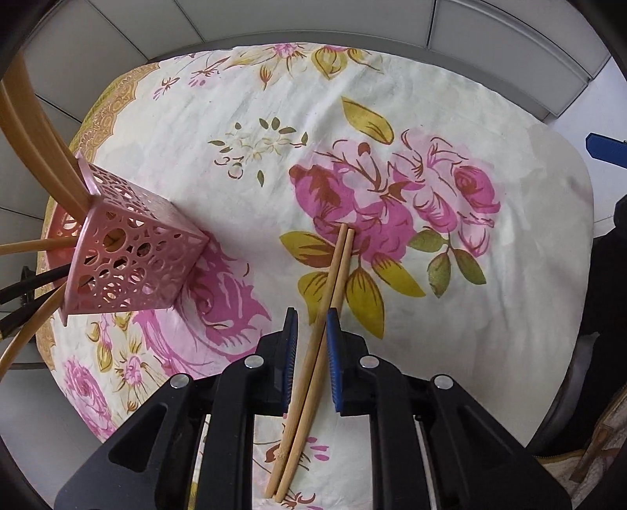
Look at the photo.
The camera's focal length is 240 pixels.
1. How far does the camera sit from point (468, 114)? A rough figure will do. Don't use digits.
Fourteen centimetres.
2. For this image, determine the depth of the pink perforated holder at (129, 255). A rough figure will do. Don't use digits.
Ten centimetres.
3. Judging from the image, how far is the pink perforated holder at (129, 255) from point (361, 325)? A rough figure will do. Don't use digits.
Fourteen centimetres.
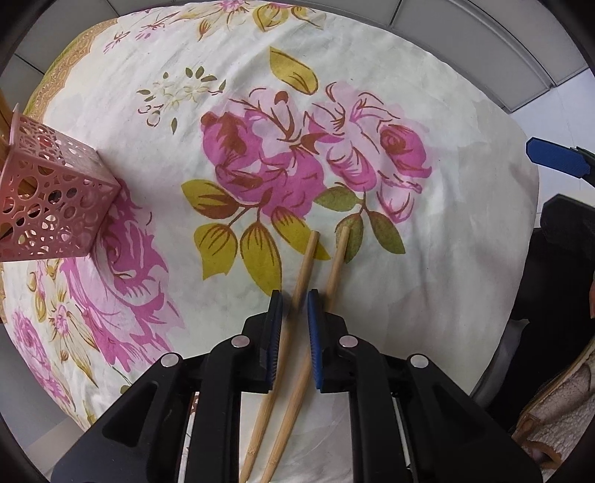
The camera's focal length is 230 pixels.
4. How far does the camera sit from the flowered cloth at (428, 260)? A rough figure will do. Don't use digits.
Thirteen centimetres.
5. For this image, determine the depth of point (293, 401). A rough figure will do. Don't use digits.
Twelve centimetres.
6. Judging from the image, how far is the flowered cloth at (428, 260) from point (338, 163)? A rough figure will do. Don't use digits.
Eight centimetres.
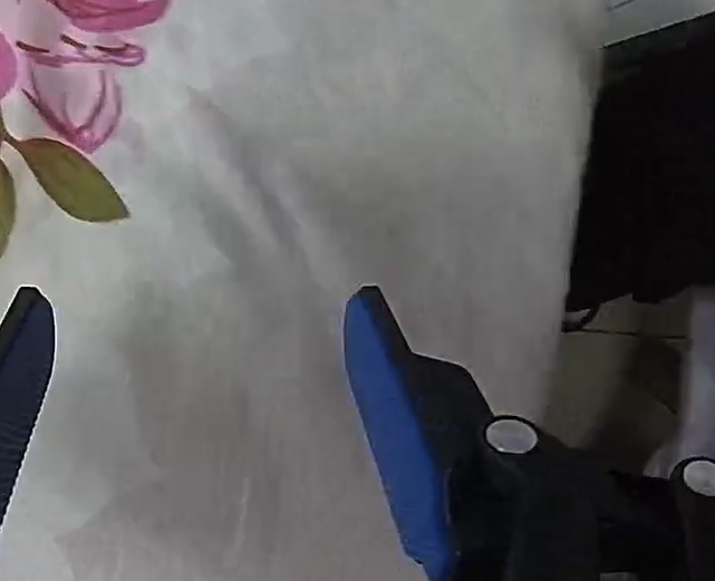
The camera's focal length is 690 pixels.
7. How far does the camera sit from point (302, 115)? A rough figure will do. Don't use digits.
Seventeen centimetres.
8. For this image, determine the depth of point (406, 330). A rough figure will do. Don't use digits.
Nineteen centimetres.
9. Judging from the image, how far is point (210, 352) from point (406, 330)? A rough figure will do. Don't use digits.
Five centimetres.
